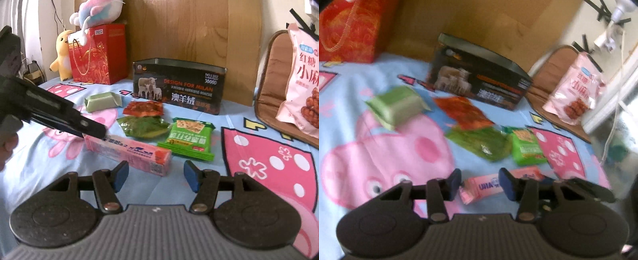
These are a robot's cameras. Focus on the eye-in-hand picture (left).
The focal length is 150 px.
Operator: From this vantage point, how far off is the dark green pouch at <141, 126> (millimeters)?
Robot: It's about 214 millimeters away.
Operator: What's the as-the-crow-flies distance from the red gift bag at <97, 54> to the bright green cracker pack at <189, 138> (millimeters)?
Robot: Looks like 375 millimeters.
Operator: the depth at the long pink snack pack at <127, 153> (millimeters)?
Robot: Its depth is about 144 millimeters.
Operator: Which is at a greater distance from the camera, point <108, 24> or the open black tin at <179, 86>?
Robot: Point <108, 24>, by depth.
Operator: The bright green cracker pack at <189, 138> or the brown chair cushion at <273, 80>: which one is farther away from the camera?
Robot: Farther: the brown chair cushion
